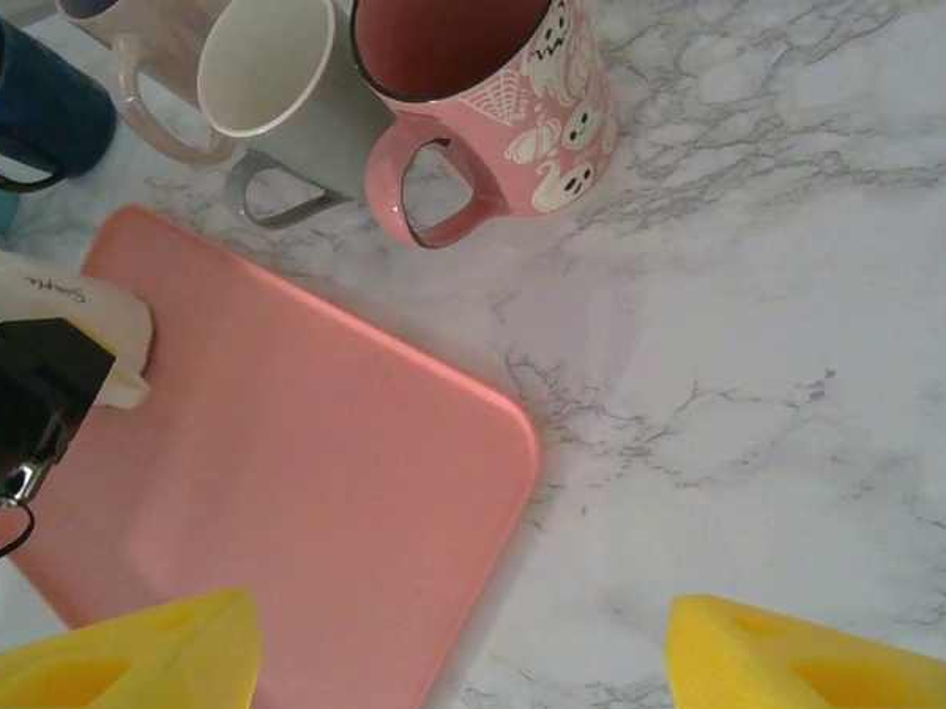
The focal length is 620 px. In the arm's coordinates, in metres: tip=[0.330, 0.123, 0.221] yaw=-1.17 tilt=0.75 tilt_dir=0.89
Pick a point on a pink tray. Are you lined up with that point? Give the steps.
Pink tray: at (306, 464)
Where the gripper would land if lowered vertically: (648, 554)
Offset right in the picture ≈ -0.188 m
Offset up in the picture ≈ 0.046 m
Picture right, in the arm's axes = (cos(yaw), sin(yaw)) = (cos(-1.17), sin(-1.17)) = (0.390, -0.921)
Picture up, in the arm's axes = (-sin(yaw), cos(yaw)) = (0.921, 0.390)
Move = offset right × picture right + offset up × picture up = -0.188 × (0.390, -0.921) + 0.046 × (0.921, 0.390) = (-0.031, 0.191) m
Goal = tip + move = (0.330, 0.123) + (-0.031, 0.191) = (0.299, 0.314) m
Distance to move = √((-0.031)² + 0.191²) = 0.193 m
Lined up (within 0.02 m)? 0.193 ≥ 0.02, so no
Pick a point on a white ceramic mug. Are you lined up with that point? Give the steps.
White ceramic mug: at (281, 87)
Where the gripper would land if lowered vertically: (648, 554)
Offset right in the picture ≈ -0.161 m
Offset up in the picture ≈ 0.235 m
Picture right, in the arm's axes = (cos(yaw), sin(yaw)) = (cos(-1.17), sin(-1.17)) = (0.390, -0.921)
Picture up, in the arm's axes = (-sin(yaw), cos(yaw)) = (0.921, 0.390)
Move = offset right × picture right + offset up × picture up = -0.161 × (0.390, -0.921) + 0.235 × (0.921, 0.390) = (0.154, 0.240) m
Goal = tip + move = (0.330, 0.123) + (0.154, 0.240) = (0.484, 0.363) m
Distance to move = √(0.154² + 0.240²) = 0.285 m
Lined up (within 0.02 m)? 0.285 ≥ 0.02, so no
